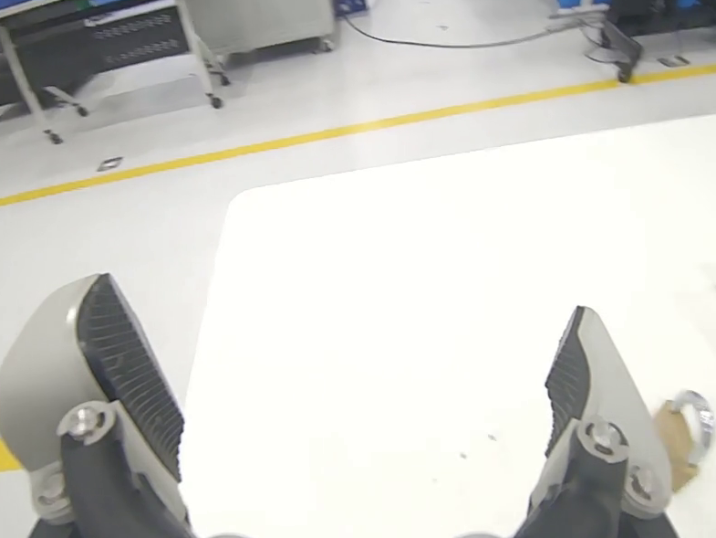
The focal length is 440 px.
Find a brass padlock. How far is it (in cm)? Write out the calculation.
Location: (684, 450)
Opposite edges: (677, 394), (698, 469)
Size in the image = √((698 - 677)² + (469 - 394)²) = 78 px
Real size ≈ 4.0 cm
Depth = focal length × real size / size in the image = 440 × 4.0 / 78 = 22.6 cm
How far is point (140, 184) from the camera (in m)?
2.046
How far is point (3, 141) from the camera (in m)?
2.821
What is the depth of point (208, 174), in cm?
202.3
